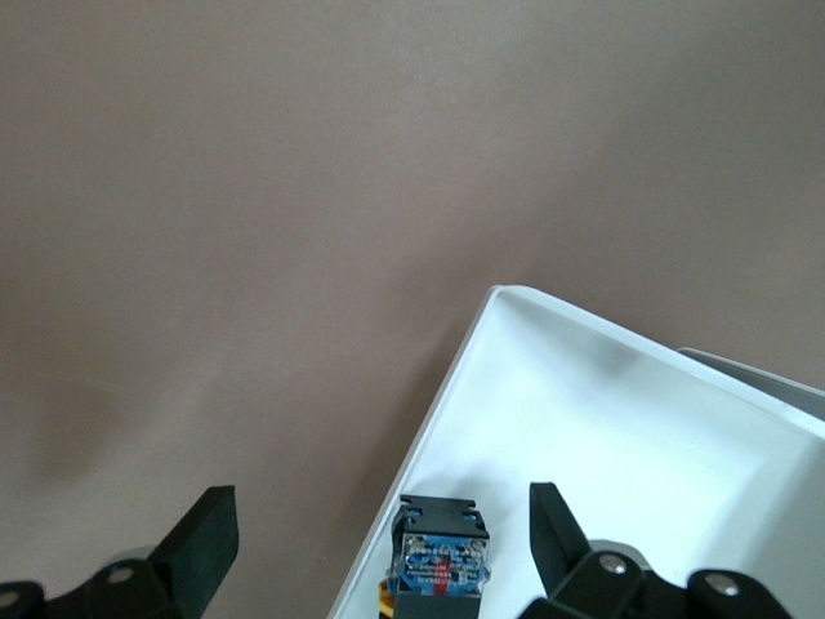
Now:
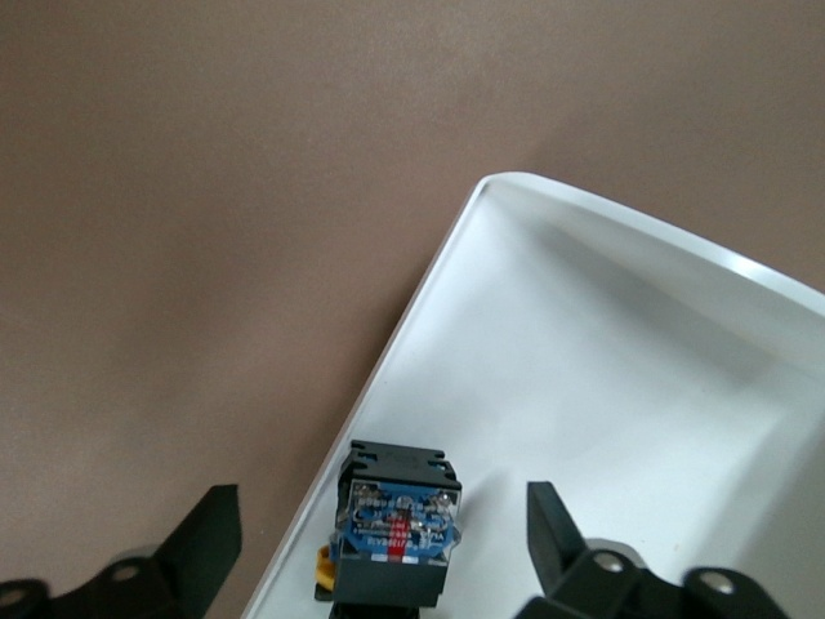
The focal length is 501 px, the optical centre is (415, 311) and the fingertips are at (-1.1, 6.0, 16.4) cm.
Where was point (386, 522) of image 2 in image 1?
[431, 565]
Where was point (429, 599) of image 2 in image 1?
out of view
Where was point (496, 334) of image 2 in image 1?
[514, 408]
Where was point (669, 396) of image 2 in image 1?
[662, 450]
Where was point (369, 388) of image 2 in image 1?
[413, 454]
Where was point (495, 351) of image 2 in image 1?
[514, 421]
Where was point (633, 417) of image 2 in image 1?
[631, 468]
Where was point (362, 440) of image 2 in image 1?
[410, 494]
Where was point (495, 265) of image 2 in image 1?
[509, 356]
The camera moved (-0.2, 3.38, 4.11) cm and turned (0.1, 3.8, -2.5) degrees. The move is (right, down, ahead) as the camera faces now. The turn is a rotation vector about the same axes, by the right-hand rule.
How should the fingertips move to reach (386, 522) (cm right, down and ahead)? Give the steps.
Match in image 1: (431, 565)
Lens distortion: small
Corrected for the turn = (431, 565) rotated by (-0.1, -3.8, 2.5) degrees = (387, 566)
Disparity in y = 566 - 522 = 44 px
Pixels from centre = 566 - 311 = 255 px
Depth = (focal length · move down - pixels from centre · move ahead) / disparity = (501 · 3.38 - 255 · 4.11) / 44 = (1693.38 - 1048.05) / 44 = 645.33 / 44 = 14.7 cm
Right of the camera = (x - centre x) · depth / focal length = (386 - 415) · 14.7 / 501 = -0.9 cm
Down from the camera = (y - centre y) · depth / focal length = (522 - 311) · 14.7 / 501 = 6.2 cm
Offset = (right, down, depth) - fingertips = (-0.9, 6.2, 14.7) - (-1.1, 6.0, 16.4) = (0.2, 0.2, -1.7) cm
Would closing now pinch that exact spot? yes
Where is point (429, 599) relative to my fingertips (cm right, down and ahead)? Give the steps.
Match in image 1: out of view, so can't triangulate
Depth ≈ 14.7 cm
Right of the camera = (x - centre x) · depth / focal length = (429 - 415) · 14.7 / 501 = 0.4 cm
Down from the camera = (y - centre y) · depth / focal length = (599 - 311) · 14.7 / 501 = 8.5 cm
Offset = (right, down, depth) - fingertips = (0.4, 8.5, 14.7) - (-1.1, 6.0, 16.4) = (1.5, 2.5, -1.7) cm
Would closing now pinch that exact spot? no
